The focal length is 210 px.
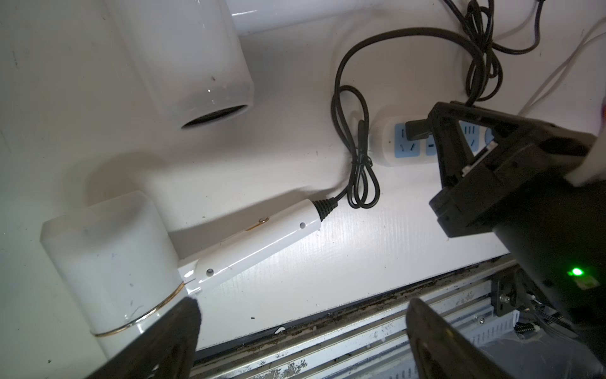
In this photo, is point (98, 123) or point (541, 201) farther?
point (98, 123)

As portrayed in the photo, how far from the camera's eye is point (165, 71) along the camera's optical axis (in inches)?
5.25

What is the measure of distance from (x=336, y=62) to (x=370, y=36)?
0.05 meters

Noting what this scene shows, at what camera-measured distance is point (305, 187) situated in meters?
0.23

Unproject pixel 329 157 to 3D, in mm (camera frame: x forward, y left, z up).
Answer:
(236, -32, 33)

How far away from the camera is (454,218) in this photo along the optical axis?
0.478ft

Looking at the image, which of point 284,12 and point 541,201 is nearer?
point 541,201

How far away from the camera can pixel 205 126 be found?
0.19m

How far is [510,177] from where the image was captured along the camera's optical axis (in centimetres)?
11.8

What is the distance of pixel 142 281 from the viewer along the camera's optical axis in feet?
0.48

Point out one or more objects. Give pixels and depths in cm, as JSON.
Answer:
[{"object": "black plug", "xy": [416, 130], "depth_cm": 22.5}]

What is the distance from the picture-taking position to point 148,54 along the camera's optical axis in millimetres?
132

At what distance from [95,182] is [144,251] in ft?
0.27

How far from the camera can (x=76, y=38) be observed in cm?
16.3

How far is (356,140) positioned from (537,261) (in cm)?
16.8

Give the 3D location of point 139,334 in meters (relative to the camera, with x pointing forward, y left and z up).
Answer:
(0.147, 0.113, -0.095)

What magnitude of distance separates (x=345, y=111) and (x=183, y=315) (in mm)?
219

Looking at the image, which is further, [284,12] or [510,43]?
[510,43]
